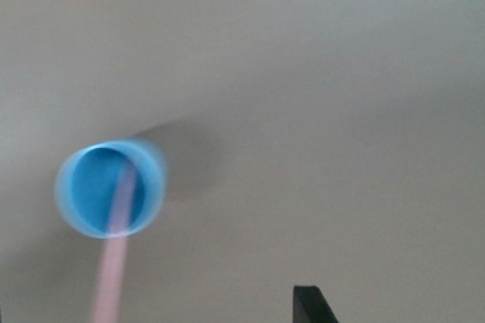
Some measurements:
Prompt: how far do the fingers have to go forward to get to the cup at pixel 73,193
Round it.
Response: 9 in

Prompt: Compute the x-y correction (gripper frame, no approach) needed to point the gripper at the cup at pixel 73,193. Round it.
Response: 3 in to the left, then 1 in down

